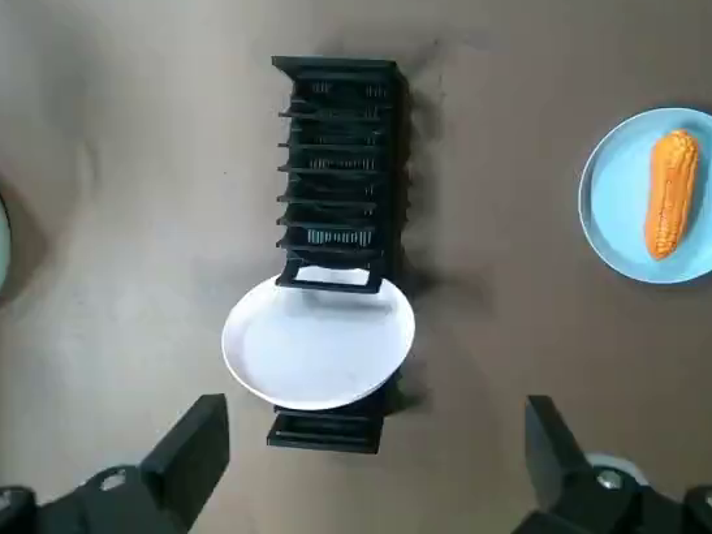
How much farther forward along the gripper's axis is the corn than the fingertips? 35.5cm
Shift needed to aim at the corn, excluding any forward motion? 27.1cm right / 4.6cm up
